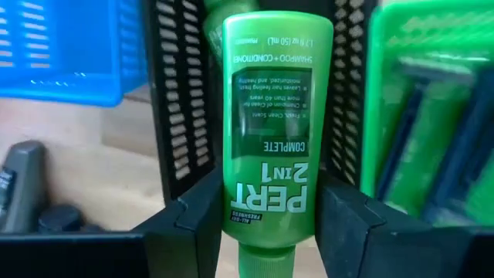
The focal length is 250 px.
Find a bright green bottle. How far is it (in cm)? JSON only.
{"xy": [270, 116], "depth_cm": 7.4}
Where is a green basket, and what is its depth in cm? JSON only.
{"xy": [432, 116], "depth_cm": 15.6}
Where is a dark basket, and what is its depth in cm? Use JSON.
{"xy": [174, 101], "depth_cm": 14.9}
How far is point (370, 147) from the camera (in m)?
0.118
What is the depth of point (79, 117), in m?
0.211
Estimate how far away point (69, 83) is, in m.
0.168
